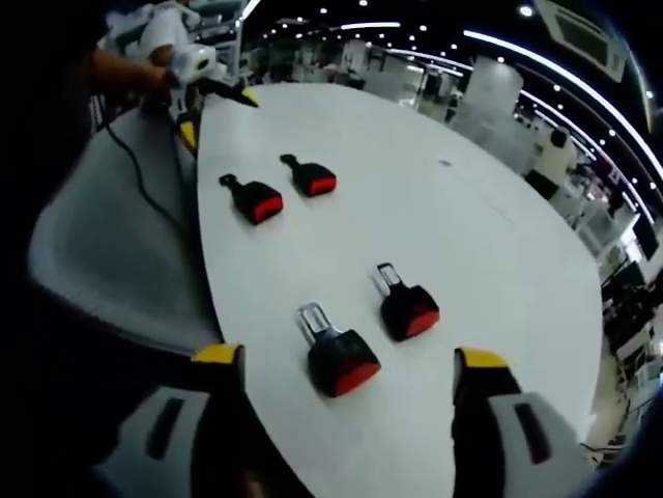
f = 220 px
Query: Range to the spot at pixel [395, 265] in cm? Answer in JSON.
Result: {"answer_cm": 26.7}
Query: Estimate how far from the lens the spot at pixel [195, 212] is. Answer in cm. Answer in JSON.
Result: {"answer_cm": 31.1}
Query: Given 24 cm, is the spot at pixel [371, 388] nearer the camera than that? Answer in JSON.
Result: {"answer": true}
Query: What's the camera depth reading for the spot at pixel [269, 260] in cm? Answer in JSON.
Result: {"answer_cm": 24.4}
